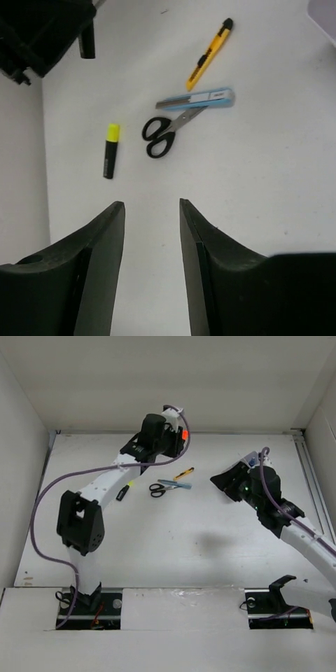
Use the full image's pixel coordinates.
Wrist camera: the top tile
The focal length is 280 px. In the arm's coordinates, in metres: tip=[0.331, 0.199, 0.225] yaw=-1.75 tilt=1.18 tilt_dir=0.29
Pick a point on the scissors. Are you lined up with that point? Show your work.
Scissors: pixel (162, 135)
Going straight down, the gripper lands at: (302, 200)
Error right in the image ≈ -0.194 m
Error up in the image ≈ 0.098 m
Image right, in the arm's axes = (cos(yaw), sin(yaw)) = (cos(-1.75), sin(-1.75)) = (-0.178, -0.984)
Image up, in the arm's axes = (-sin(yaw), cos(yaw)) = (0.984, -0.178)
Move = error right * image right + error up * image up = -0.194 * (-0.178, -0.984) + 0.098 * (0.984, -0.178) = (0.131, 0.173) m
Goal = tip + move = (0.331, 0.199) + (0.131, 0.173) = (0.462, 0.372) m
Distance to move = sqrt(0.131^2 + 0.173^2) = 0.217 m
Lined up (within 0.02 m)? 0.217 >= 0.02, so no
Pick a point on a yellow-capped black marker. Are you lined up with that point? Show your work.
Yellow-capped black marker: pixel (110, 150)
Going straight down, the gripper lands at: (302, 200)
Error right in the image ≈ -0.327 m
Error up in the image ≈ 0.092 m
Image right, in the arm's axes = (cos(yaw), sin(yaw)) = (cos(-1.75), sin(-1.75)) = (-0.178, -0.984)
Image up, in the arm's axes = (-sin(yaw), cos(yaw)) = (0.984, -0.178)
Move = error right * image right + error up * image up = -0.327 * (-0.178, -0.984) + 0.092 * (0.984, -0.178) = (0.149, 0.305) m
Goal = tip + move = (0.331, 0.199) + (0.149, 0.305) = (0.480, 0.504) m
Distance to move = sqrt(0.149^2 + 0.305^2) = 0.339 m
Lined up (within 0.02 m)? 0.339 >= 0.02, so no
